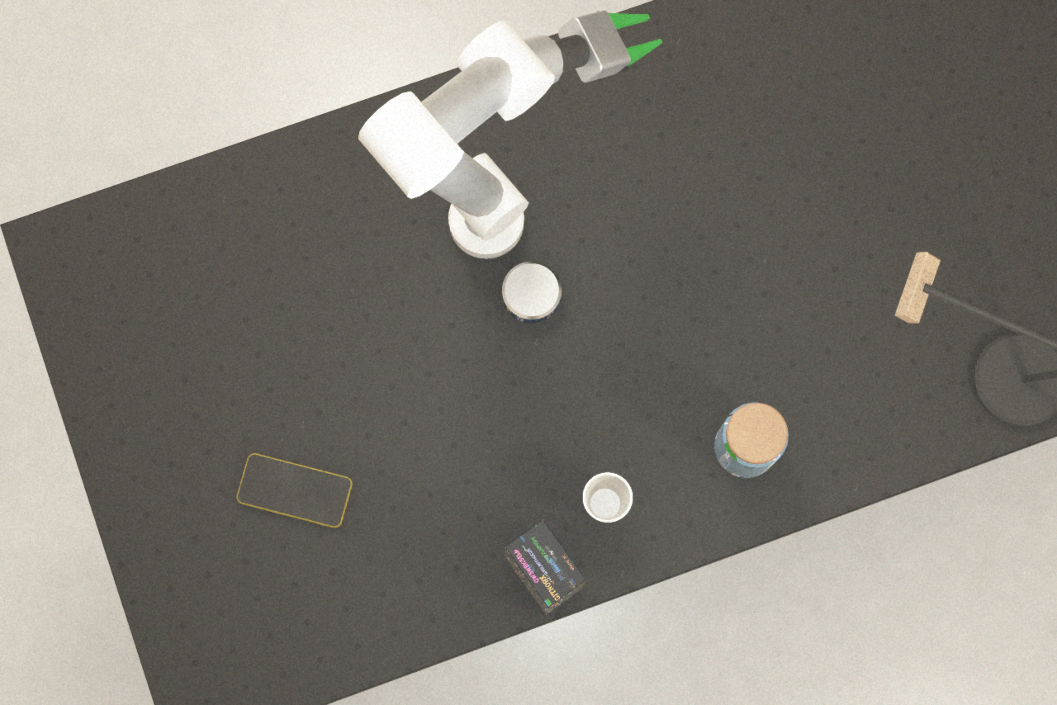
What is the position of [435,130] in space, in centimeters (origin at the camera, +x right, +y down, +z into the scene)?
(-10.5, -25.0, 214.7)

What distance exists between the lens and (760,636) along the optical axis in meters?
3.43

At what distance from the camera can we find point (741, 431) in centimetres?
257.0

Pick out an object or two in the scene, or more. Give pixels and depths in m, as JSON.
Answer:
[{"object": "jar", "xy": [751, 440], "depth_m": 2.568}, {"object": "box", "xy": [544, 567], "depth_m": 2.504}]

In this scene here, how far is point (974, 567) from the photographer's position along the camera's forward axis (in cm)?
345.4

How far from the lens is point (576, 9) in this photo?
3.65 metres

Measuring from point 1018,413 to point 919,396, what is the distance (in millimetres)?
140

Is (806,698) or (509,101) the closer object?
(509,101)

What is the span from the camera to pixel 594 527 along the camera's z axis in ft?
8.79

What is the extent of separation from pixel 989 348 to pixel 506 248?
70.5 centimetres

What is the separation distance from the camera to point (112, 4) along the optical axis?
364.9 centimetres

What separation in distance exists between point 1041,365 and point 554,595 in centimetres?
78.9

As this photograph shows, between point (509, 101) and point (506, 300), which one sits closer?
point (509, 101)

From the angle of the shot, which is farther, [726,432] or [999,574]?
[999,574]

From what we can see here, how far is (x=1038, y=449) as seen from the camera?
11.473 ft

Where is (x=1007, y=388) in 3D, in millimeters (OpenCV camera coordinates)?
(680, 51, 2705)

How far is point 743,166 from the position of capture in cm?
278.4

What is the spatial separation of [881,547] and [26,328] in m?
1.62
